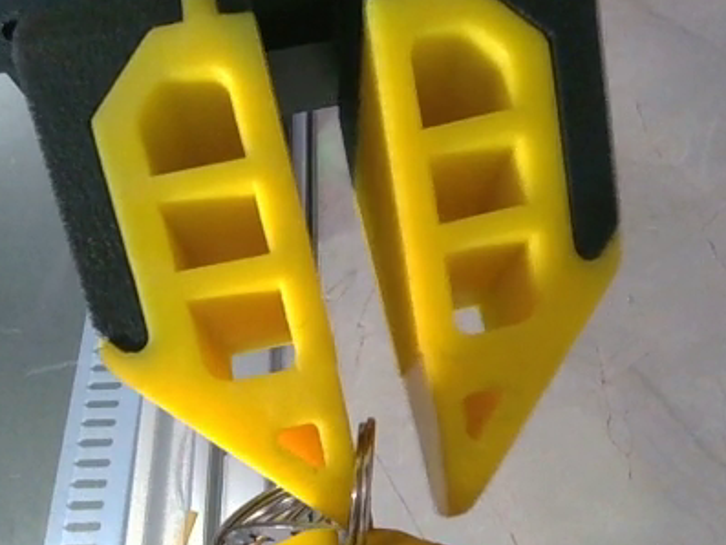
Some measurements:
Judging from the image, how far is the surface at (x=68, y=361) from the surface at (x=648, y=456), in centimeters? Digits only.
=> 31.4
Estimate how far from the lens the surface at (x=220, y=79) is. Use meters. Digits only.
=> 0.080
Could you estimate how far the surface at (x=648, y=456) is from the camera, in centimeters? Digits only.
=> 35.7
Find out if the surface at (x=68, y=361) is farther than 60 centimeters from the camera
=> No
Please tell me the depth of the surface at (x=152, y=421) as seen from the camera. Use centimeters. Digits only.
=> 37.7
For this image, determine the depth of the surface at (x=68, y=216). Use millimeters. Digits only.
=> 79
